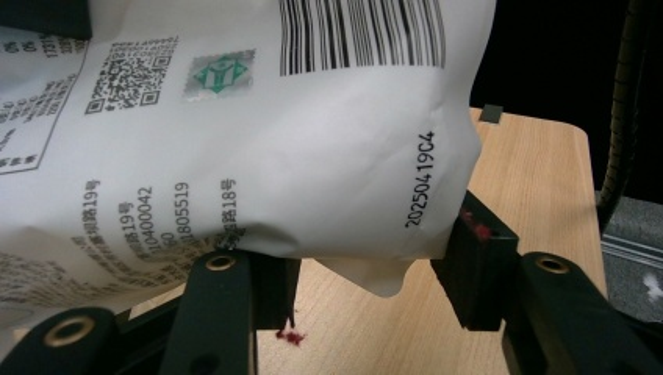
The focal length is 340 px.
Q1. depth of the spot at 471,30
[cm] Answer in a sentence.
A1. The distance from the camera to the spot at 471,30 is 6.2 centimeters.

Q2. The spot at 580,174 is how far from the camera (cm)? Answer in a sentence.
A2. From the viewpoint of this photo, the spot at 580,174 is 28.9 centimeters away.

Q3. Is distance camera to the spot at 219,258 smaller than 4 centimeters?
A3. No.

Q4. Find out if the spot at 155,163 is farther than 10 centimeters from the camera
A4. No.

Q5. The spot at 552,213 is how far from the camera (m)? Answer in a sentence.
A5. From where the picture was taken, the spot at 552,213 is about 0.251 meters away.

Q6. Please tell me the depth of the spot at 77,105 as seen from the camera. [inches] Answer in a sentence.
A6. The distance between the lens and the spot at 77,105 is 2.8 inches.

